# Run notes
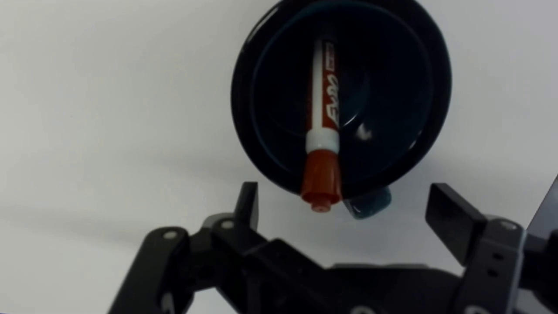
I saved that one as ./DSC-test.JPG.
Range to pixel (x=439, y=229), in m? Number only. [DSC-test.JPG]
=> 0.149
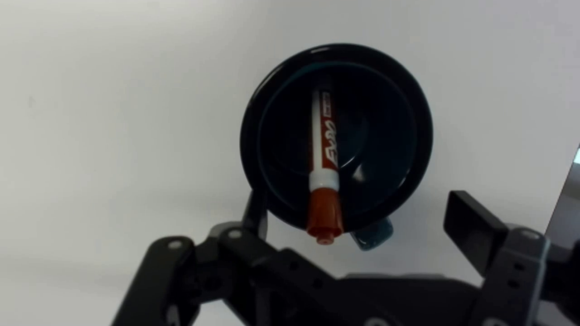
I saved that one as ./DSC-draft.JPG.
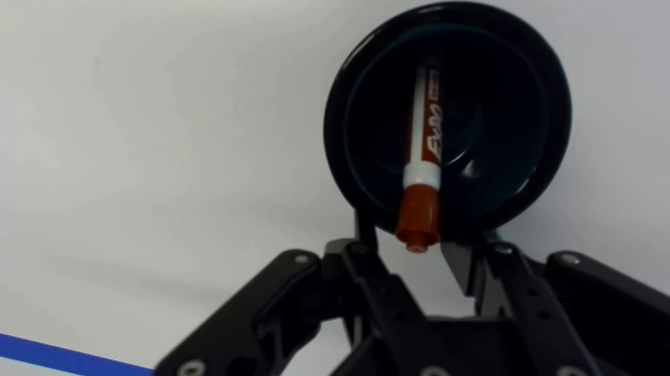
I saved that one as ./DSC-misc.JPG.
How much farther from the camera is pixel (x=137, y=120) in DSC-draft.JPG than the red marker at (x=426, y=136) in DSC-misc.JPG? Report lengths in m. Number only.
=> 0.070
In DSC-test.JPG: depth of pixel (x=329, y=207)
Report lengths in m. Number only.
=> 0.145
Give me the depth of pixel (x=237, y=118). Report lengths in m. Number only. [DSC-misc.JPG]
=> 0.253
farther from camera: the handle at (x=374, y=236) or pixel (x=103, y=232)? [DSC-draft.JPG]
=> pixel (x=103, y=232)
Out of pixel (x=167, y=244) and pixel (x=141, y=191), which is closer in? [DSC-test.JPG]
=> pixel (x=167, y=244)
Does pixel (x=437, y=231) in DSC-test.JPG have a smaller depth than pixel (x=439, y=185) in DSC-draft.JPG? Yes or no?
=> Yes
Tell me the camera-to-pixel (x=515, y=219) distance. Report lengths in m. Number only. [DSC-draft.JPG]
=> 0.299
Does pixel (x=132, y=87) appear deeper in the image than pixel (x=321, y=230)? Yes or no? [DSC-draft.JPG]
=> Yes
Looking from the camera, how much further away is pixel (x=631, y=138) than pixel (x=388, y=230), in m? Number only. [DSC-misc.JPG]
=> 0.071
